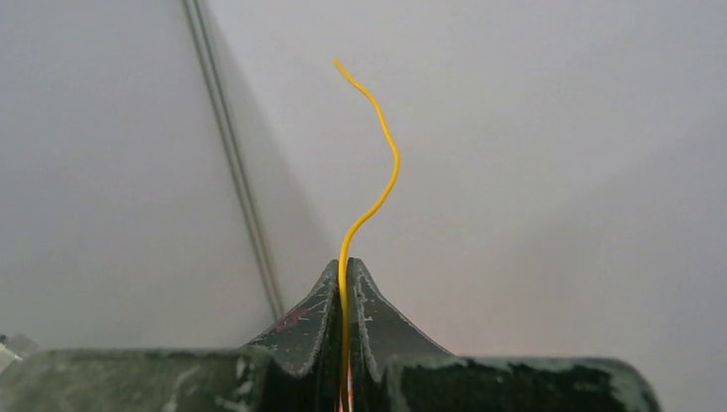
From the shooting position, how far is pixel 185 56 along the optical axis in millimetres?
873

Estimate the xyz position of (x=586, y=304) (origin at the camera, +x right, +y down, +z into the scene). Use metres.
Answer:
(0.336, 0.149, 0.651)

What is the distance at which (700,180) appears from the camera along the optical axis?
50.5cm

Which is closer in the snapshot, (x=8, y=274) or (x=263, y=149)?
(x=8, y=274)

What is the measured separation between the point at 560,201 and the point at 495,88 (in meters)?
0.184

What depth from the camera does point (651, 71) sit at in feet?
1.619

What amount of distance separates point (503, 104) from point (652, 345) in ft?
1.330

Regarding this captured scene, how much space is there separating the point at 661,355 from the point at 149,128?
947 mm

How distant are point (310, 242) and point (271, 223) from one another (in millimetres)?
128

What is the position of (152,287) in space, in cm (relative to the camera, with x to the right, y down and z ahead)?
(-44.2, 17.1, 89.4)

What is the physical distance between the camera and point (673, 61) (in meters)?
0.478

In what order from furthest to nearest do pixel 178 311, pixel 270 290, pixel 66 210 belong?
pixel 270 290 → pixel 178 311 → pixel 66 210

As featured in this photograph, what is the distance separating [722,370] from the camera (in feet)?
1.876

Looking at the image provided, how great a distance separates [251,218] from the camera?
1063 mm

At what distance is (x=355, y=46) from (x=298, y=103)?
18.4 centimetres

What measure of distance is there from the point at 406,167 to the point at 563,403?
2.376 ft

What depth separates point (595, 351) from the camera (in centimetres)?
67.3

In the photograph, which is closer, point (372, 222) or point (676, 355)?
point (676, 355)

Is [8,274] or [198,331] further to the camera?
[198,331]

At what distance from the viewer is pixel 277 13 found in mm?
782

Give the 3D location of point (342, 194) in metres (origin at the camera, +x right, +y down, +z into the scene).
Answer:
(-0.043, -0.024, 0.870)

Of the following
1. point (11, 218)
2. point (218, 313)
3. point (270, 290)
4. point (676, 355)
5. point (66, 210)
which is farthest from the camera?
point (270, 290)

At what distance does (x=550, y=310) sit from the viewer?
0.692m
